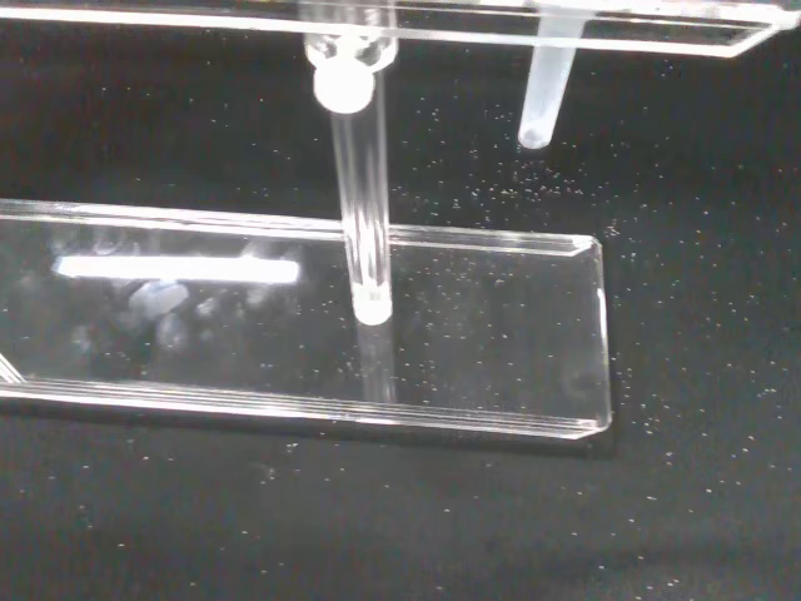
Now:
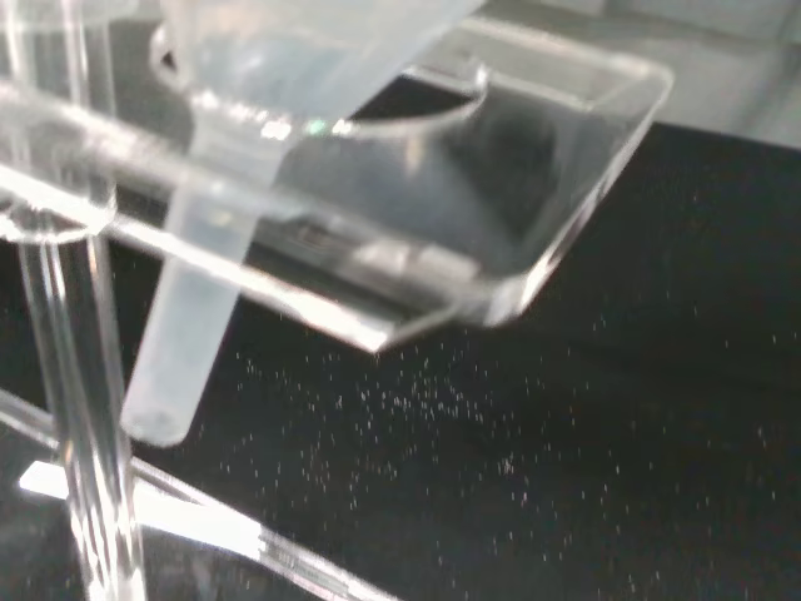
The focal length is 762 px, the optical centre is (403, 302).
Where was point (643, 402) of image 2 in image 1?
[718, 142]
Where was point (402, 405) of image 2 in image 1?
[509, 195]
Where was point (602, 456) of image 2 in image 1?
[691, 203]
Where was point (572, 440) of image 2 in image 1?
[663, 194]
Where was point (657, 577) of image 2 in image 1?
[753, 299]
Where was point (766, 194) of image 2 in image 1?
out of view
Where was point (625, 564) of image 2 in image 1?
[726, 294]
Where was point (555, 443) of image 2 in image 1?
[648, 201]
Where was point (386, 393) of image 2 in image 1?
[492, 187]
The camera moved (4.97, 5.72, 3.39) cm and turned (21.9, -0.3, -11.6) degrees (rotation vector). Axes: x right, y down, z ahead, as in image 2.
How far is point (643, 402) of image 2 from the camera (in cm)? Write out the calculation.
Same point in image 1: (718, 142)
Lens distortion: small
With the camera's turn undone = (718, 142) rotated by (-21.9, 0.3, 11.6) degrees = (722, 503)
Disparity in y = 503 - 402 = 101 px
Pixels from centre = 503 - 302 = 201 px
Depth = (focal length · move down - pixels from centre · move ahead) / disparity = (762 · 5.72 - 201 · 3.39) / 101 = (4358.64 - 681.39) / 101 = 3677.25 / 101 = 36.4 cm
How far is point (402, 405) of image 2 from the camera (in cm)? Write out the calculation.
Same point in image 1: (509, 195)
Lens distortion: small
With the camera's turn undone = (509, 195) rotated by (-21.9, 0.3, 11.6) degrees = (505, 514)
Disparity in y = 514 - 405 = 109 px
Pixels from centre = 514 - 302 = 212 px
Depth = (focal length · move down - pixels from centre · move ahead) / disparity = (762 · 5.72 - 212 · 3.39) / 109 = (4358.64 - 718.68) / 109 = 3639.96 / 109 = 33.4 cm
